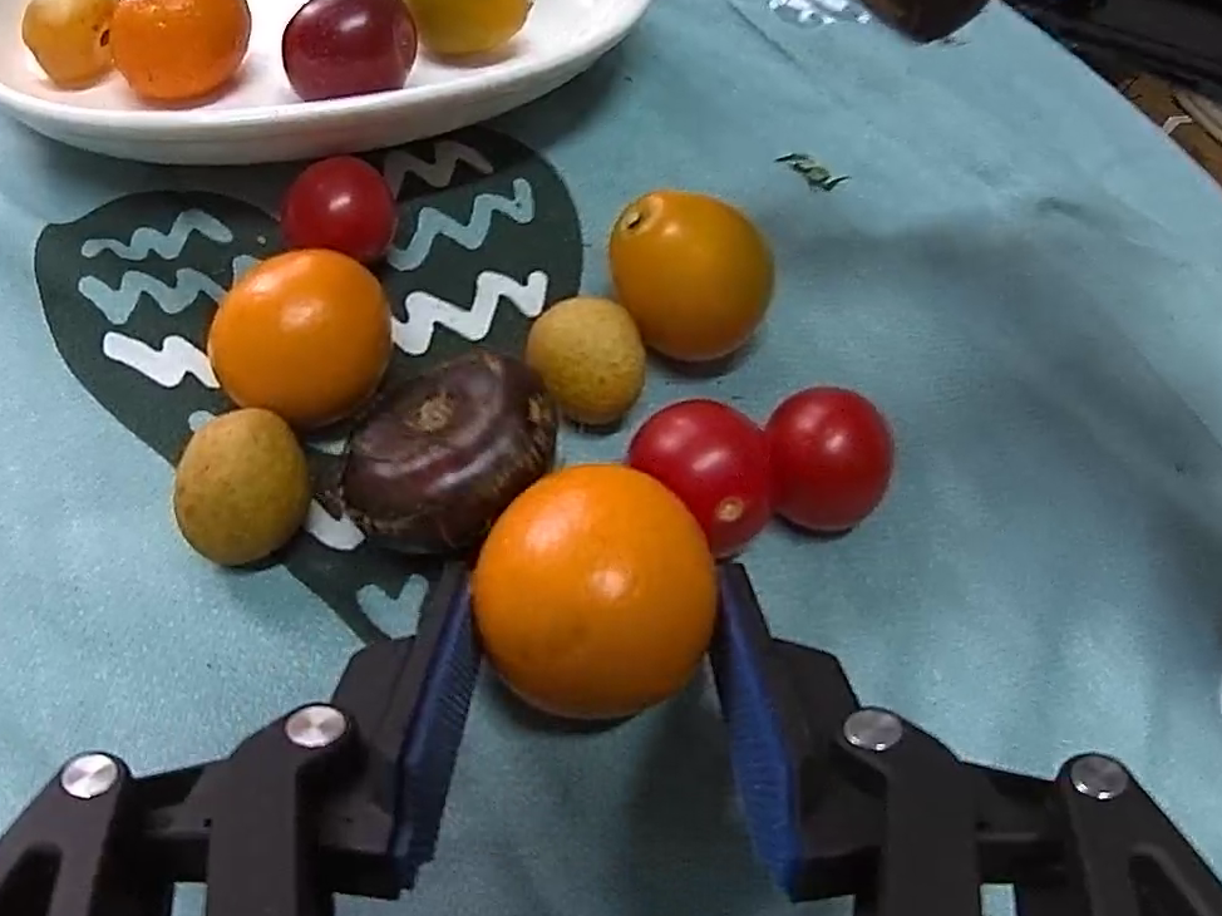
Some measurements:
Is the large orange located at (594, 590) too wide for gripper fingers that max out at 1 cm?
yes

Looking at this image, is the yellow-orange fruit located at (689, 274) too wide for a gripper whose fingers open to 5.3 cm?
no

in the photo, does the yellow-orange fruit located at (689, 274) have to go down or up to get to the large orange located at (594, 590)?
down

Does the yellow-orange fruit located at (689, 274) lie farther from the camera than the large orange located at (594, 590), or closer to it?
farther

